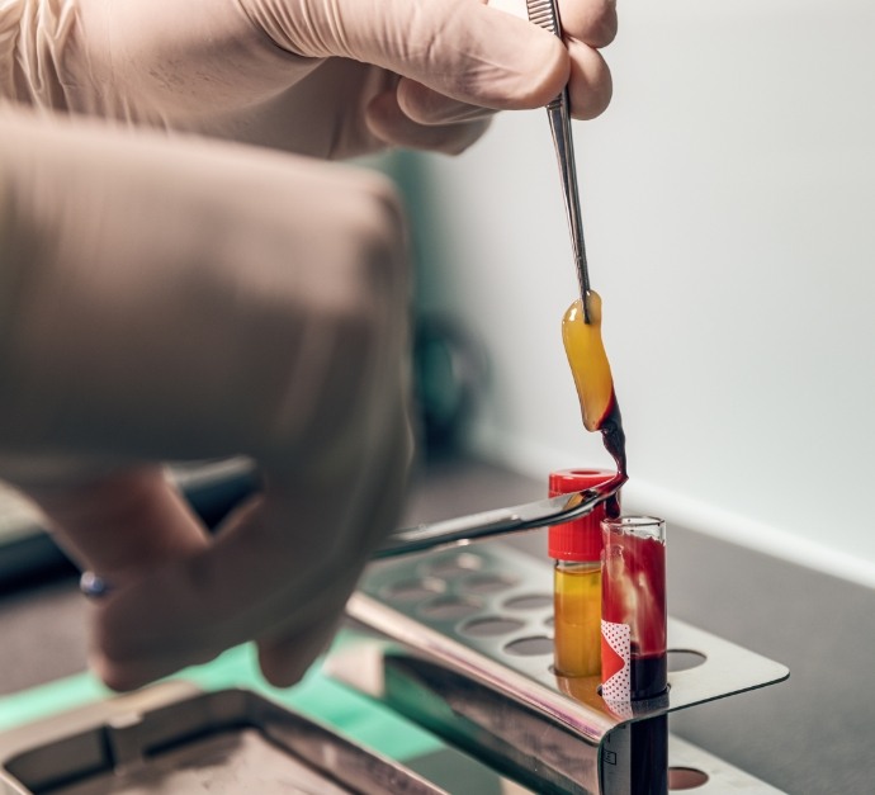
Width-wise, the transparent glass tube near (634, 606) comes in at 16 millimetres.
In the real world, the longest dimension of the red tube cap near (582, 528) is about 24 millimetres.
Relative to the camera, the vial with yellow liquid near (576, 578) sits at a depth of 516 millimetres.
